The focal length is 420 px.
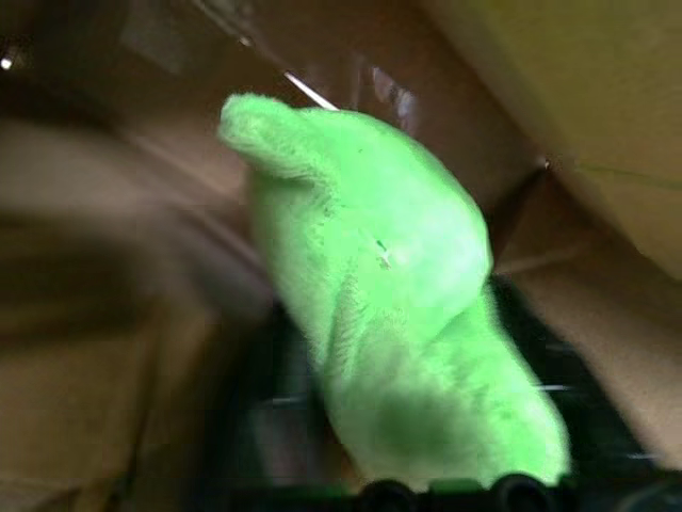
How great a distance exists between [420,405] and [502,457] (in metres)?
0.01

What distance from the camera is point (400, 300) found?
0.07m

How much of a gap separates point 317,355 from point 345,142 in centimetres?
3.9

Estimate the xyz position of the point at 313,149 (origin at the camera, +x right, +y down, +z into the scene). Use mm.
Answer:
(-3, -18, 69)

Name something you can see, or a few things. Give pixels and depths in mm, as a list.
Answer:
- green plush toy (394,320): 71 mm

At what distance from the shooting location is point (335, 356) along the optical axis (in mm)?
71

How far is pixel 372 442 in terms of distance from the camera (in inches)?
2.72

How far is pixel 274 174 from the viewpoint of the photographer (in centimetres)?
7.0

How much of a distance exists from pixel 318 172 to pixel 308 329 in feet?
0.09

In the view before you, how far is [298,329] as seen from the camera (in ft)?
0.24

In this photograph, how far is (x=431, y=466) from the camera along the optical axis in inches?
2.53

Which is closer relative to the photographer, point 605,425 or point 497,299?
point 605,425

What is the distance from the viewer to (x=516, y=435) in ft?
0.20

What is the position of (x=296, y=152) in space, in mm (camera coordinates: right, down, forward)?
(-6, -17, 67)

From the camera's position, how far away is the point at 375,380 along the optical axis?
0.07m
